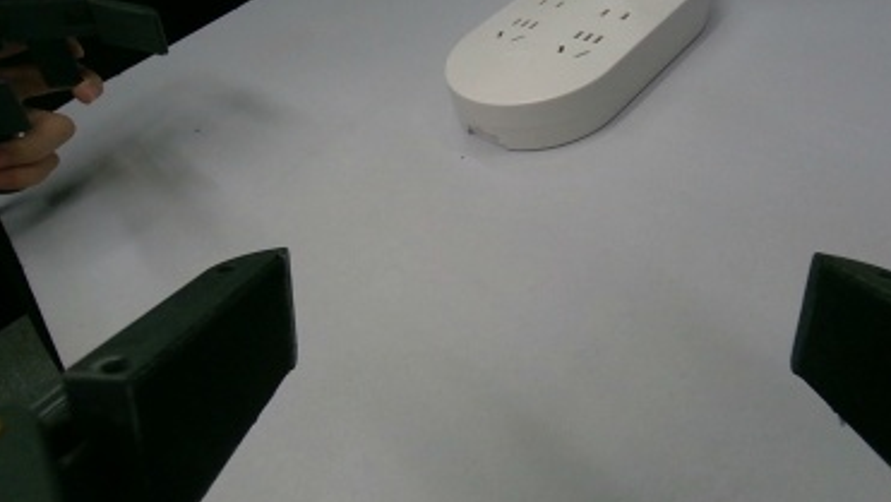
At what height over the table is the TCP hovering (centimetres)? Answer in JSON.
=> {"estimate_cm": 8.8}
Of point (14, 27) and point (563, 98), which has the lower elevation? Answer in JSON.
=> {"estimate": "point (563, 98)"}
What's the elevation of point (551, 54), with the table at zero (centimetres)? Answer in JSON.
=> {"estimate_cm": 3.0}
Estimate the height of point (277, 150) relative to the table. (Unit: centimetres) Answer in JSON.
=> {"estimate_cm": 0.0}
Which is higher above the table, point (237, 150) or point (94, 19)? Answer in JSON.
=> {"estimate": "point (94, 19)"}
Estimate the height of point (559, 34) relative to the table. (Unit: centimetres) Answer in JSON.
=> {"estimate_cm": 3.0}
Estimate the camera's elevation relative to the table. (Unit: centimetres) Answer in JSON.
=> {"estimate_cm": 17.5}
